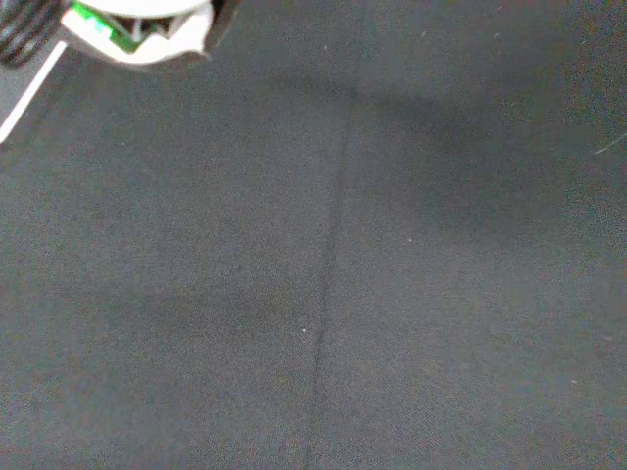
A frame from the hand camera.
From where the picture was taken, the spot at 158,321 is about 22.3 cm away.
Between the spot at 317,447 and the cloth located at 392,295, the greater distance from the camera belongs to the cloth located at 392,295.
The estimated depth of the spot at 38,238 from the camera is 23.9 cm.
